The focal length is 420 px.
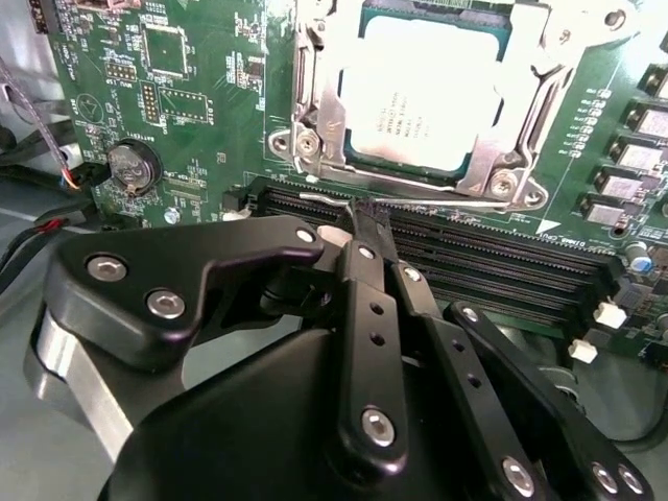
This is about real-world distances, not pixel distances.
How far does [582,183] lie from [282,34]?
4.38 inches

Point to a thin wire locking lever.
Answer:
(449, 203)

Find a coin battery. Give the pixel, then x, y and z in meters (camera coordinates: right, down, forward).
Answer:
[135,165], at (-0.084, -0.035, 0.174)

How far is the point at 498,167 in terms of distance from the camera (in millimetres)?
137

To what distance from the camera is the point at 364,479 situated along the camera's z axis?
62mm

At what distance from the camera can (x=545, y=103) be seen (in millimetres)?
123

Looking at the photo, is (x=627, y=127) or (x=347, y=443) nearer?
(x=347, y=443)

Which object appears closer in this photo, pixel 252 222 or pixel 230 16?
pixel 252 222

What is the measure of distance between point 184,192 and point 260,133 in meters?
0.051

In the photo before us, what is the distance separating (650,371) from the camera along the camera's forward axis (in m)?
0.170

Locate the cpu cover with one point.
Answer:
(317, 99)

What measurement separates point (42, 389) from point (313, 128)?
107 mm

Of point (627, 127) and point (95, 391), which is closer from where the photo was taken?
point (95, 391)

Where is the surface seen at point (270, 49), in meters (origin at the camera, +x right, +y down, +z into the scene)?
(-0.021, -0.067, 0.138)

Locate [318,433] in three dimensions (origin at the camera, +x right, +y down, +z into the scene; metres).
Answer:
(-0.002, 0.031, 0.068)

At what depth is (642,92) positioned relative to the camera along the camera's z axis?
0.118 metres

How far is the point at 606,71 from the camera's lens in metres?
0.118

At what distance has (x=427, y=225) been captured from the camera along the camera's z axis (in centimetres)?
15.9

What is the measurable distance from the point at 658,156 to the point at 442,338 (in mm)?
89

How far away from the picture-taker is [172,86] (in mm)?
155

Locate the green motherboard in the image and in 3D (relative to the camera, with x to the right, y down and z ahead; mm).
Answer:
(198,93), at (-50, -58, 155)
